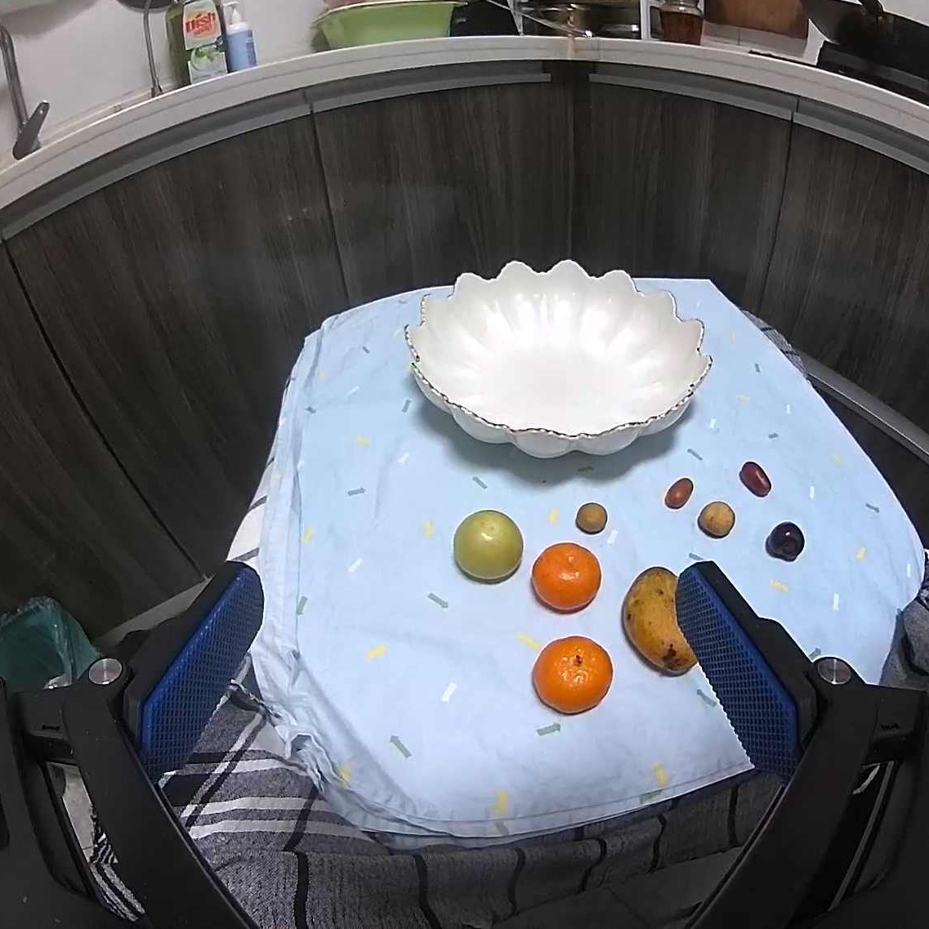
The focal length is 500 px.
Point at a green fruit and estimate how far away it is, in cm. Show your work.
Pixel: (488, 543)
Edge pixels: (488, 510), (488, 582)
Size in pixels = 582 - 510 = 72 px
Real size ≈ 5.0 cm
Distance from the camera = focal length * real size / size in pixels = 500 * 5.0 / 72 = 34.7 cm
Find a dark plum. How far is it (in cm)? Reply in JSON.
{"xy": [783, 542], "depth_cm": 31.7}
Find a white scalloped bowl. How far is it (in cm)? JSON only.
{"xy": [561, 366], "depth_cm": 51.3}
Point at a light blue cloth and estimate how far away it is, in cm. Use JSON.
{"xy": [394, 717], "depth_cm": 26.7}
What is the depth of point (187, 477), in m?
0.659
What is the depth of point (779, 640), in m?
0.072
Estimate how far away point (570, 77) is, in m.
0.673
